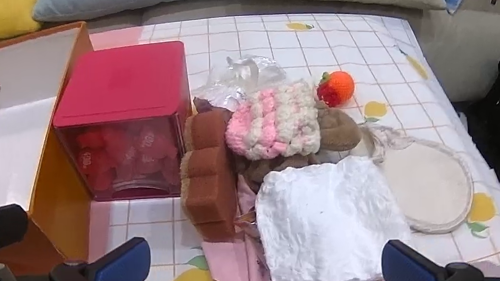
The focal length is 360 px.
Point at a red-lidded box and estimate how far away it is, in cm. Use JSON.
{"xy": [124, 108], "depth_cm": 28.5}
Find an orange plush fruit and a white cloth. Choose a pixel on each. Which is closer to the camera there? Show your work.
Orange plush fruit: at (338, 87), depth ~ 44.6 cm
White cloth: at (327, 222), depth ~ 28.2 cm
Compare the depths: 28.2 < 44.6
Closer to the camera: white cloth
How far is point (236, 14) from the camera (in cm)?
66.9
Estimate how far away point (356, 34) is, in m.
0.588
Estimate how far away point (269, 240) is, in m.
0.291
